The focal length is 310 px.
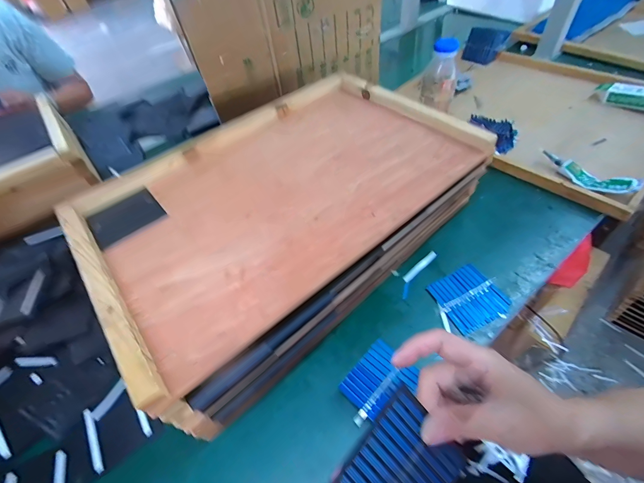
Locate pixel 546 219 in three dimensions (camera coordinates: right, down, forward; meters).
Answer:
(0.340, -0.034, 0.468)

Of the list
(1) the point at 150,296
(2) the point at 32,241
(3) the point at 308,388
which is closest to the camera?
(1) the point at 150,296

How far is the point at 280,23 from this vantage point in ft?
1.84

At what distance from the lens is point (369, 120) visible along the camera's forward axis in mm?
456

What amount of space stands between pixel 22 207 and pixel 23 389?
34.9cm

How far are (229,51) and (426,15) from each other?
990mm

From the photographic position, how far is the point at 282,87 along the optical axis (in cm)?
63.7

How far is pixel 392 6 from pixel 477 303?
1.43m

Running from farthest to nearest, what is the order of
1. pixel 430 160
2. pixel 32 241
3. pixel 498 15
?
1. pixel 498 15
2. pixel 32 241
3. pixel 430 160

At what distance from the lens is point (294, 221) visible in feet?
1.16

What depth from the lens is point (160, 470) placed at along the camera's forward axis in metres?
0.31

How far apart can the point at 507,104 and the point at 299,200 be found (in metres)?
0.61

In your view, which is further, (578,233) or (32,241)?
(32,241)

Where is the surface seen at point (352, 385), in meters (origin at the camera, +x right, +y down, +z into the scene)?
(0.031, 0.152, 0.325)

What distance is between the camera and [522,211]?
0.49 m

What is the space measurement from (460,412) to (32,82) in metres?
1.24

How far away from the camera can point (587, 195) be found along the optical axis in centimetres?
45.7

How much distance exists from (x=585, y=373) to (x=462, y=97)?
3.115 ft

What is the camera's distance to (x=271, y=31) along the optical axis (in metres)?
0.56

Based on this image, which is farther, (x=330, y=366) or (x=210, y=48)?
(x=210, y=48)

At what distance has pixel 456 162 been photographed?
1.315 ft

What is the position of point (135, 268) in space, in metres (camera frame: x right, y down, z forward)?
(-0.196, 0.029, 0.326)

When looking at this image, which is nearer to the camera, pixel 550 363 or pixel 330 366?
pixel 330 366
